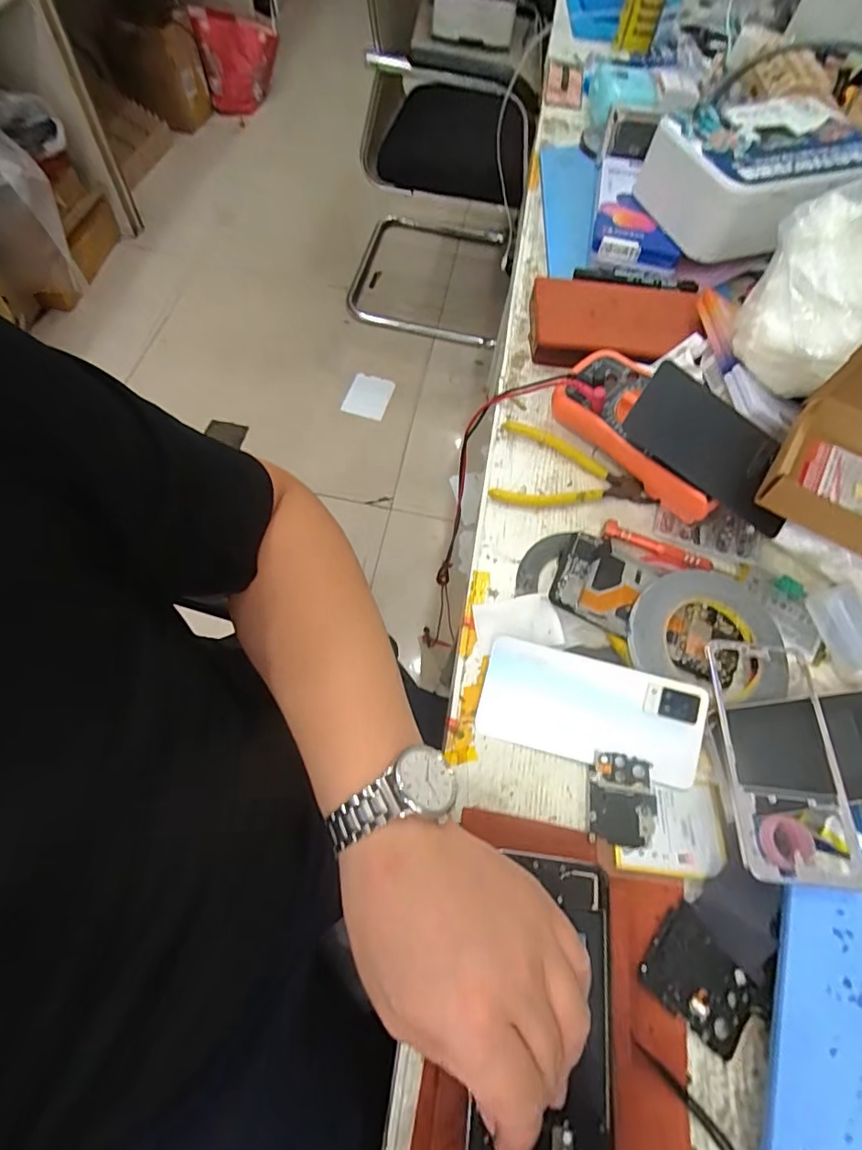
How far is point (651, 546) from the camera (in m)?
0.43
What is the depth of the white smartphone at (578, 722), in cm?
37.3
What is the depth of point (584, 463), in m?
0.47
